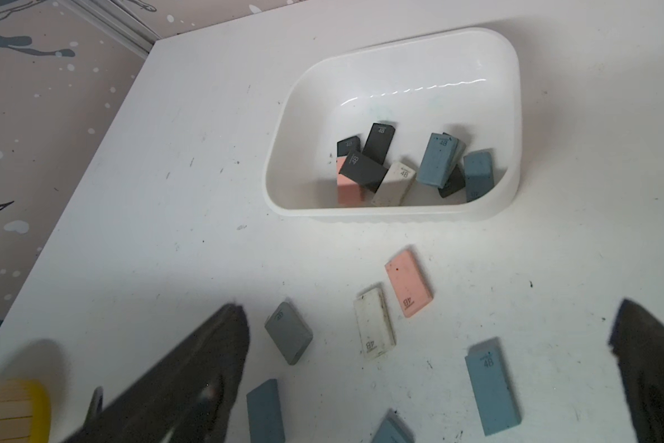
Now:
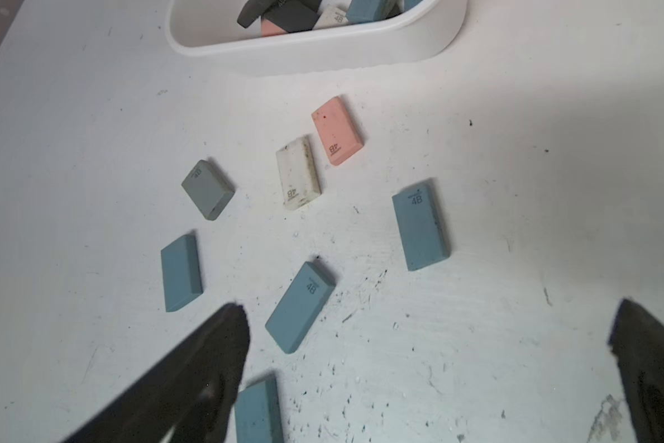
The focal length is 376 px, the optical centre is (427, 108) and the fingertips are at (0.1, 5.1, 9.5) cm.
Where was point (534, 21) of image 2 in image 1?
[581, 188]
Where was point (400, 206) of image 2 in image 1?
[473, 367]
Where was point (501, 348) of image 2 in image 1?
out of view
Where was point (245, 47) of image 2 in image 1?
[332, 214]
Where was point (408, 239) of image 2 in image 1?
[482, 402]
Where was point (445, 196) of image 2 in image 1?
[512, 358]
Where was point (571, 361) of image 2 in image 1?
out of view
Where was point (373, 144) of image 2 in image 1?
[442, 298]
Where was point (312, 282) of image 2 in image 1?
[394, 441]
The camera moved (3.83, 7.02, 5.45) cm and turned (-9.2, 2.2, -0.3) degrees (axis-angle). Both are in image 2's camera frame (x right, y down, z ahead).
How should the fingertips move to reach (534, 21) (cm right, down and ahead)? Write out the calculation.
In image 1: (581, 188)
Lens distortion: small, but non-square pixels can throw off triangulation
Estimated depth ≈ 26.8 cm
Right of the camera ≈ 7.6 cm
Down from the camera ≈ -5.7 cm
From the fingertips = (right, down, depth) - fingertips = (7.6, -5.7, 26.8) - (0.1, 5.1, 9.5) = (7.5, -10.8, 17.3) cm
Would closing now pinch that exact spot? no
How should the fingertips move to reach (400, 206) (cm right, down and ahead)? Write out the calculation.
In image 1: (473, 367)
Lens distortion: small, but non-square pixels can throw off triangulation
Estimated depth ≈ 24.1 cm
Right of the camera ≈ -1.7 cm
Down from the camera ≈ 5.9 cm
From the fingertips = (right, down, depth) - fingertips = (-1.7, 5.9, 24.1) - (0.1, 5.1, 9.5) = (-1.8, 0.8, 14.6) cm
Would closing now pinch that exact spot? no
